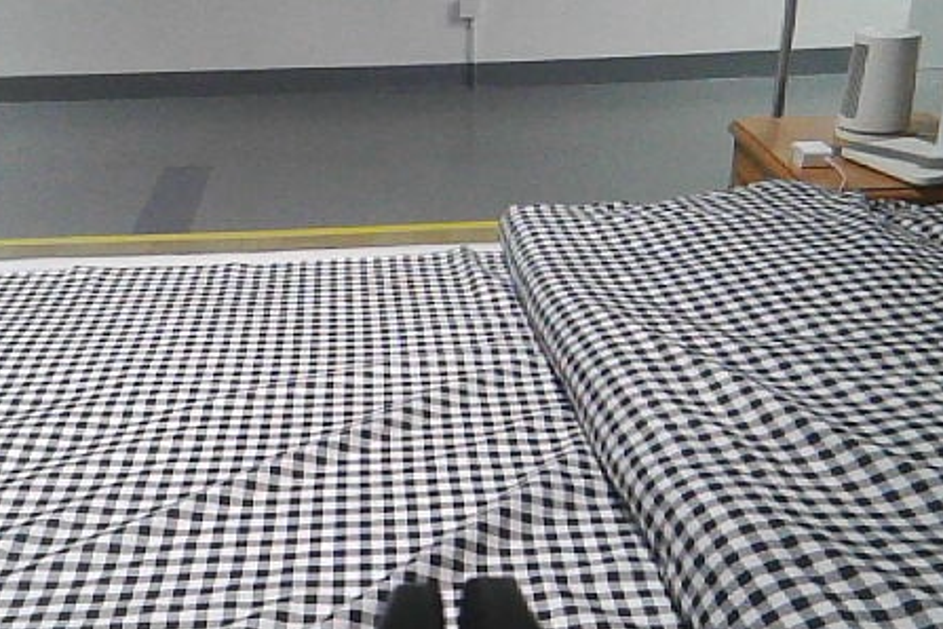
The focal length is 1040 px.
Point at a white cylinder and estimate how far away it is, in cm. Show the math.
Pixel: (882, 77)
Endpoints: (872, 130), (887, 32)
Size in pixels = √((887 - 872)² + (130 - 32)²) = 99 px
Actual size ≈ 17.1 cm
Distance from the camera = focal length · actual size / size in pixels = 1040 · 17.1 / 99 = 179.6 cm
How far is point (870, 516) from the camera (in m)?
0.764
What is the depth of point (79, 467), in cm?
99.9
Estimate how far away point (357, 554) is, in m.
0.867
